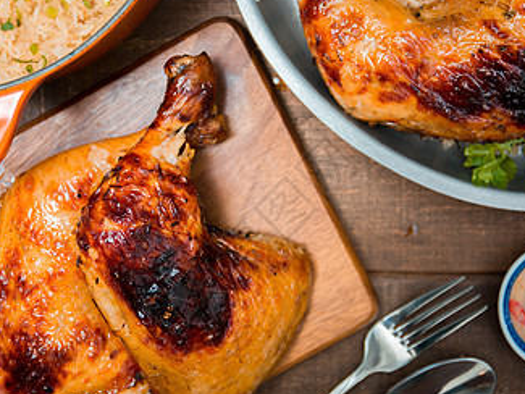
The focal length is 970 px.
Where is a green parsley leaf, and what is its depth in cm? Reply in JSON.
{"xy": [506, 165], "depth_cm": 51.3}
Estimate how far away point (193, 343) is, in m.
0.498
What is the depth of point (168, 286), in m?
0.492
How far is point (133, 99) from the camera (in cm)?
55.0
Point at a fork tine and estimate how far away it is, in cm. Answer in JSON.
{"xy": [419, 302], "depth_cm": 56.2}
